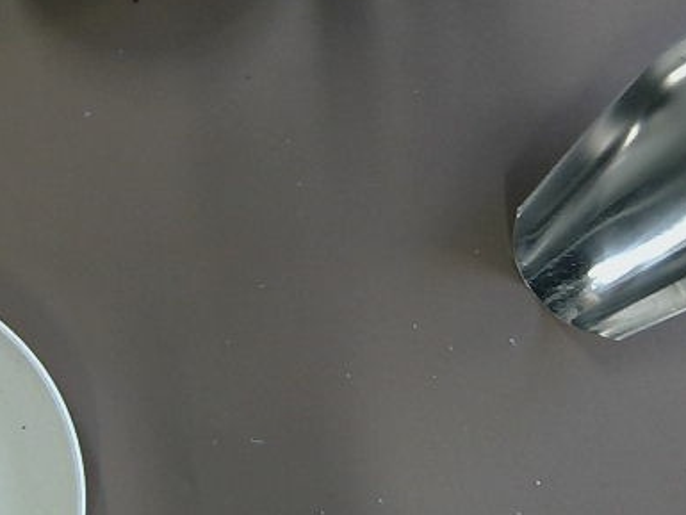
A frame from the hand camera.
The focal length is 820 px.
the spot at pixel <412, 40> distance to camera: 378 mm
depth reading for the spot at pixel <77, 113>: 389 mm
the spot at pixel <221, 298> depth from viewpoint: 378 mm
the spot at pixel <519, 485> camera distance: 362 mm
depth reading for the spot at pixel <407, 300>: 371 mm
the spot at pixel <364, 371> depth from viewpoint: 371 mm
